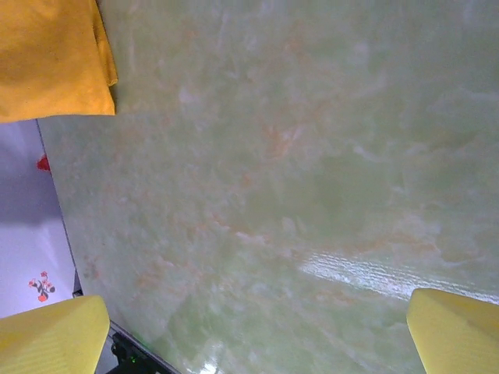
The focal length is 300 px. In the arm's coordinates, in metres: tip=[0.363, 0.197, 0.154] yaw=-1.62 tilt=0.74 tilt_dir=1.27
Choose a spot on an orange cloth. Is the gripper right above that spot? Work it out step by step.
Orange cloth: pixel (58, 70)
Where the gripper would land: (400, 199)
Error right in the picture: about -0.351 m
Error up in the picture: about 0.105 m
Picture right, in the arm's axes = (cos(yaw), sin(yaw)) = (cos(-1.62), sin(-1.62)) = (-0.049, -0.999)
Picture up, in the arm's axes = (-sin(yaw), cos(yaw)) = (0.999, -0.049)
Move = error right * picture right + error up * picture up = -0.351 * (-0.049, -0.999) + 0.105 * (0.999, -0.049) = (0.122, 0.346) m
New position = tip + move = (0.363, 0.197) + (0.122, 0.346) = (0.485, 0.543) m
Distance to move = sqrt(0.122^2 + 0.346^2) = 0.367 m
Lined up (within 0.02 m)? 0.367 >= 0.02, so no
